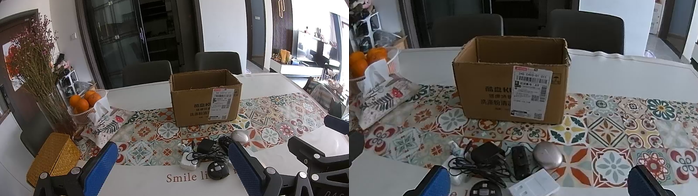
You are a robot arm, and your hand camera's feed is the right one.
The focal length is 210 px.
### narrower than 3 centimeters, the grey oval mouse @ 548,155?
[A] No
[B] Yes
[A]

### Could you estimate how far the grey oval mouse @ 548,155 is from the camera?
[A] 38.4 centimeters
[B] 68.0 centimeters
[A]

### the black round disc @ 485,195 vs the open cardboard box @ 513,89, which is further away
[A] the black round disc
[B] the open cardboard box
[B]

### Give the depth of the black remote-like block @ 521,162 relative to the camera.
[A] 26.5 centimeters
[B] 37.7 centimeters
[B]

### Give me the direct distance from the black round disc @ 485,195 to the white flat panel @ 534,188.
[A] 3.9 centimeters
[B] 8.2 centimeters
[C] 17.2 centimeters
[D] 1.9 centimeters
[B]

